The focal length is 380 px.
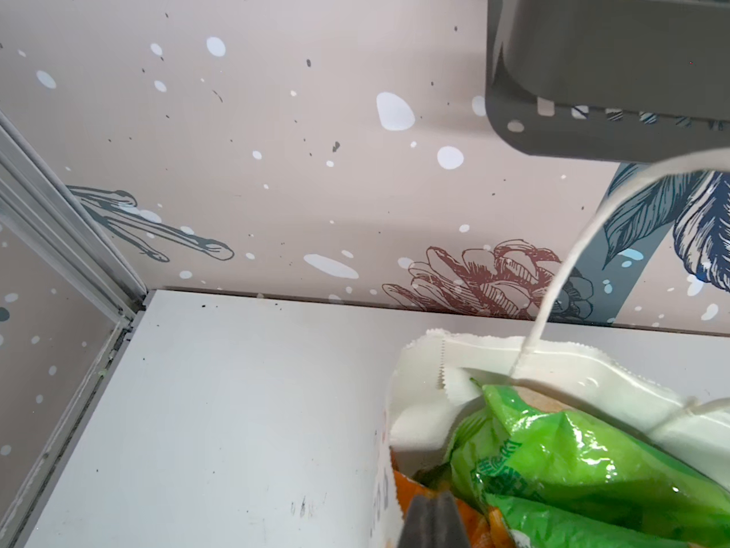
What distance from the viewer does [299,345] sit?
47.4cm

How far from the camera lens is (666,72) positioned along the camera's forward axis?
106 millimetres

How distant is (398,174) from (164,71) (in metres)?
0.194

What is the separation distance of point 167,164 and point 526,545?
1.342 feet

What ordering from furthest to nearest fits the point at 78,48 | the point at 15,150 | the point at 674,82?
the point at 15,150 → the point at 78,48 → the point at 674,82

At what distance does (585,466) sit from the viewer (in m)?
0.160

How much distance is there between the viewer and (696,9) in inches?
3.50

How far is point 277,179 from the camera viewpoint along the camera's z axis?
0.393 m

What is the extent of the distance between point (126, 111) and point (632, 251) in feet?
1.633

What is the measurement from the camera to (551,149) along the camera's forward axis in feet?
0.481

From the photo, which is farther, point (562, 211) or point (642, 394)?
point (562, 211)

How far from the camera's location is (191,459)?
41.2 cm

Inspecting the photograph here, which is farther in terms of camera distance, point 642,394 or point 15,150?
point 15,150

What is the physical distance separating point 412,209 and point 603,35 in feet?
0.959

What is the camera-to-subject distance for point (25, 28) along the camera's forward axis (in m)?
0.326

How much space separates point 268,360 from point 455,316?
0.228 meters

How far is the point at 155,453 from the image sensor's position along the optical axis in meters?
0.419

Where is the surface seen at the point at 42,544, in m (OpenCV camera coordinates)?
(-0.280, 0.225, 0.383)

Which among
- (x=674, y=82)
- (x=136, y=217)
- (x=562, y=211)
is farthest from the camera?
(x=136, y=217)

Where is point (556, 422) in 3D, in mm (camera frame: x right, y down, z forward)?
(90, 65, 166)

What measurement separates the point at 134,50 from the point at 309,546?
404 mm

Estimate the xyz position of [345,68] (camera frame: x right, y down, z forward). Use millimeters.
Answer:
(-12, -144, 303)

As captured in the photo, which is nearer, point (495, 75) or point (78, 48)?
point (495, 75)
